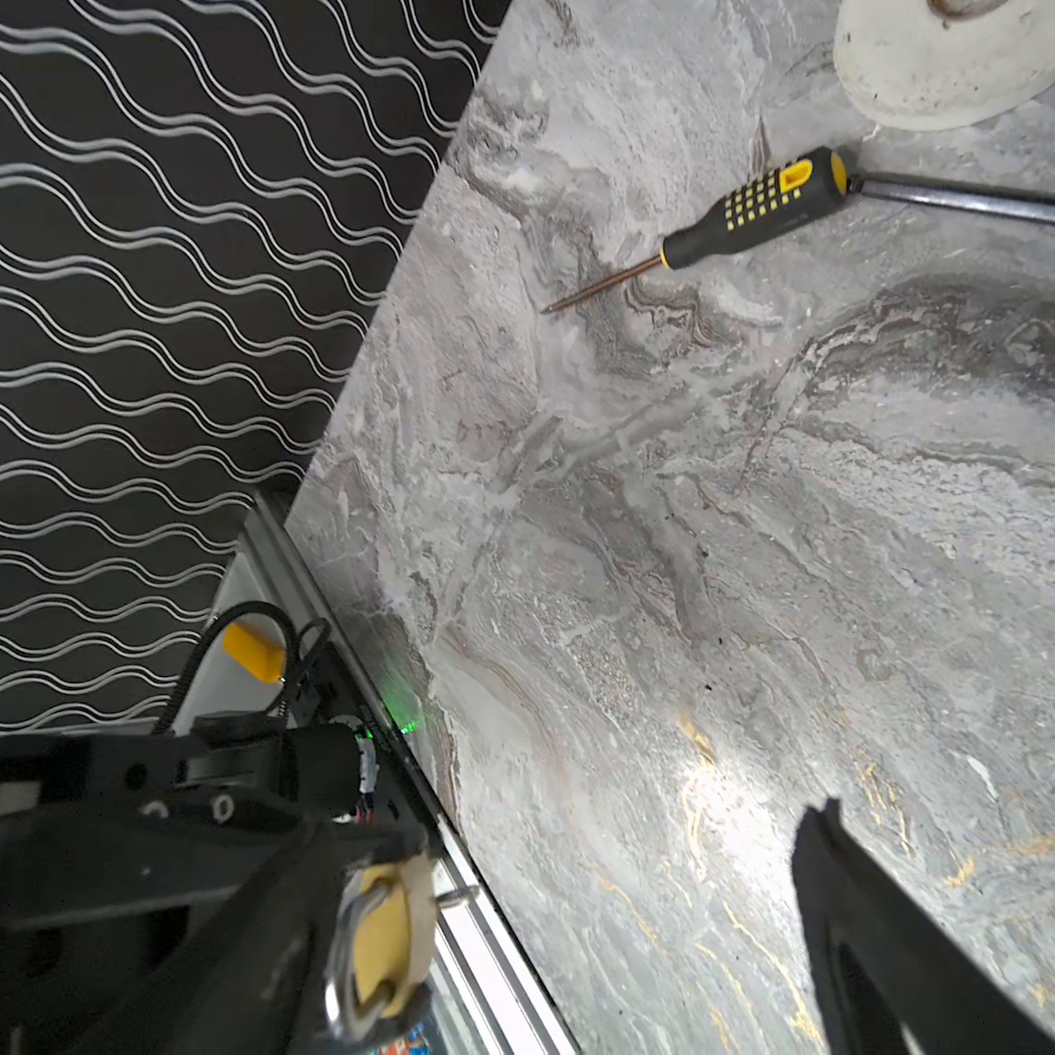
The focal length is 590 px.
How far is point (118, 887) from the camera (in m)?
0.12
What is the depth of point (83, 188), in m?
0.41
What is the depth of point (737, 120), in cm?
32.7
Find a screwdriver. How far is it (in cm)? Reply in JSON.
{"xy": [797, 192], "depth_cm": 27.2}
